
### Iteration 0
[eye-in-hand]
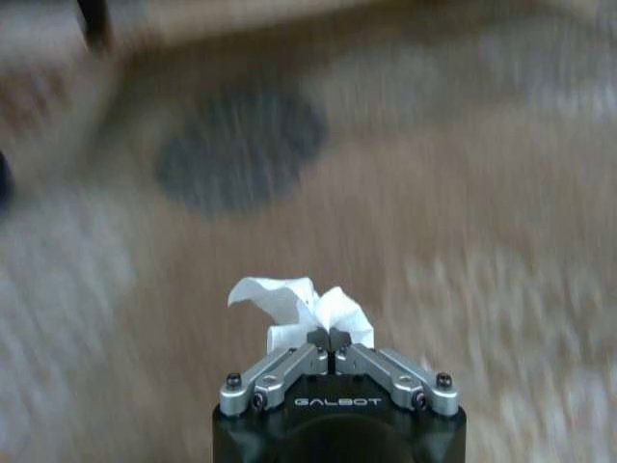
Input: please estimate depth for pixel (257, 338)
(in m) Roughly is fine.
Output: 0.37

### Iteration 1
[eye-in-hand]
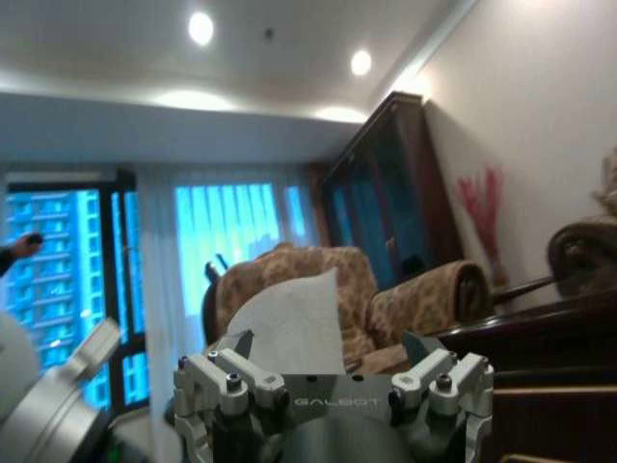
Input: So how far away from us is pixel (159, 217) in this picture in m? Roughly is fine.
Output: 3.34
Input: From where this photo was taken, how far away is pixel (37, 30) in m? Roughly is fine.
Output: 2.22
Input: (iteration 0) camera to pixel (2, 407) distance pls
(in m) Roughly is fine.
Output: 0.35
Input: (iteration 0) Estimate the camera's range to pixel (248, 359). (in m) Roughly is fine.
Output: 0.36

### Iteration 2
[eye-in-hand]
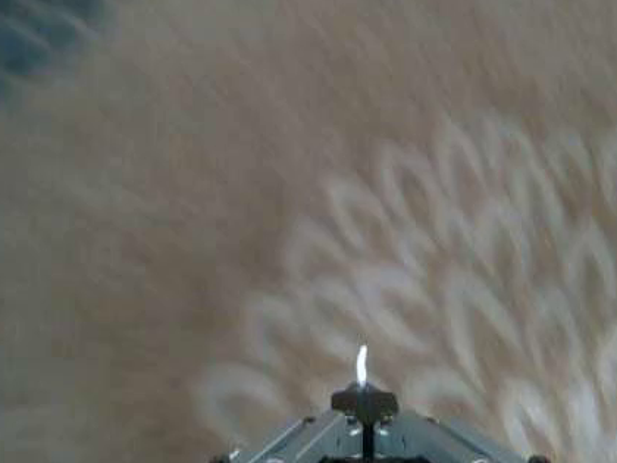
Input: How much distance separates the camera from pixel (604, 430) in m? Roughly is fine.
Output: 0.27
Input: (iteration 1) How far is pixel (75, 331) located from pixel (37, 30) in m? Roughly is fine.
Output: 1.87
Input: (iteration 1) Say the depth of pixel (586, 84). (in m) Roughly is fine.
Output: 2.05
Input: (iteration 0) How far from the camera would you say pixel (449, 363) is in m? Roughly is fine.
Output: 0.34
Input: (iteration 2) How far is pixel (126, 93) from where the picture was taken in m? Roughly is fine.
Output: 0.39
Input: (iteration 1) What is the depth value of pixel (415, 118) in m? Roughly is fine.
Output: 3.03
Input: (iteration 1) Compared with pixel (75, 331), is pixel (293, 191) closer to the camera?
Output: No
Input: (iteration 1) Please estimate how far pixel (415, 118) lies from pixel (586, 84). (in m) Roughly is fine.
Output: 1.27
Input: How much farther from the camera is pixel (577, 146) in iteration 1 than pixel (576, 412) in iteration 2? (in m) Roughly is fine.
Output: 1.83
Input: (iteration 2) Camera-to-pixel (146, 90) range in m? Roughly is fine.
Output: 0.39
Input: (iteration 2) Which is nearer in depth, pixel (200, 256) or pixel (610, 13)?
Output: pixel (200, 256)
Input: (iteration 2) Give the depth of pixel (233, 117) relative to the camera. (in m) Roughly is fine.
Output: 0.38
